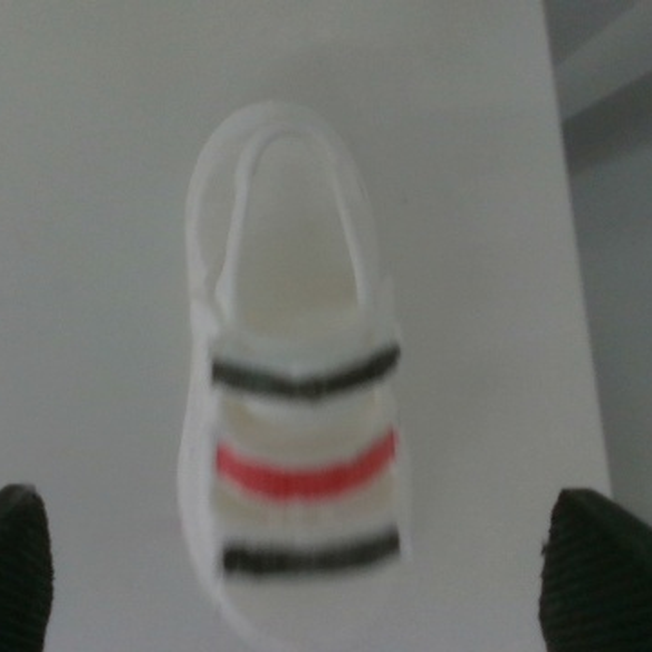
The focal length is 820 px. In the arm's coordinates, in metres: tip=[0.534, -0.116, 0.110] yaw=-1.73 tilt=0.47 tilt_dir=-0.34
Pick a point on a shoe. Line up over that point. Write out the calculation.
Shoe: at (294, 469)
Spot straight below the gripper: (258, 508)
Offset right in the picture ≈ 0.008 m
Offset up in the picture ≈ 0.008 m
Picture right, in the arm's axes = (cos(yaw), sin(yaw)) = (cos(-1.73), sin(-1.73)) = (-0.159, -0.987)
Picture up, in the arm's axes = (-sin(yaw), cos(yaw)) = (0.987, -0.159)
Move = offset right × picture right + offset up × picture up = 0.008 × (-0.159, -0.987) + 0.008 × (0.987, -0.159) = (0.007, -0.009) m
Goal = tip + move = (0.534, -0.116) + (0.007, -0.009) = (0.541, -0.125) m
Length of the move = √(0.007² + (-0.009)²) = 0.011 m
Already lined up (within 0.02 m)? 0.011 < 0.02, so yes
